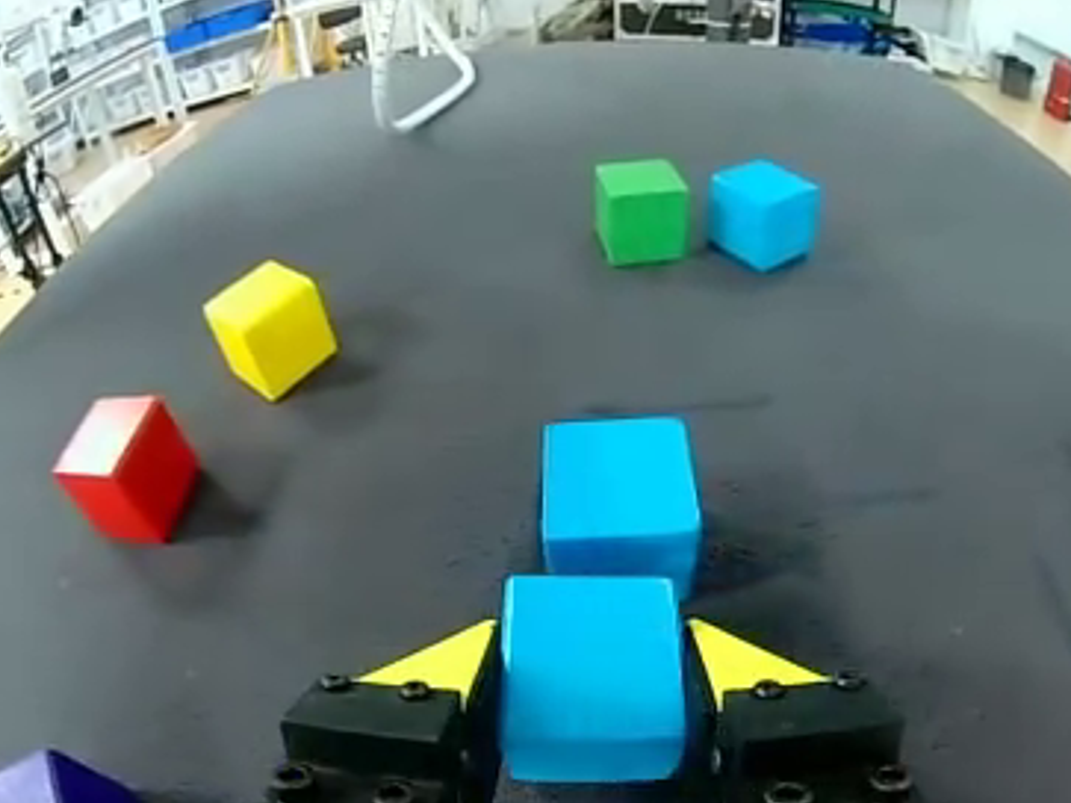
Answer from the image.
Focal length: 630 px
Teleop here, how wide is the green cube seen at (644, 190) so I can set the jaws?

3.3 centimeters

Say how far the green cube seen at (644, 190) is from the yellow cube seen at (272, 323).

13.5 centimeters

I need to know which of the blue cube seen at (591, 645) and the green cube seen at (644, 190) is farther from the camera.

the green cube

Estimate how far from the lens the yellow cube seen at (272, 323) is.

17.1 centimeters

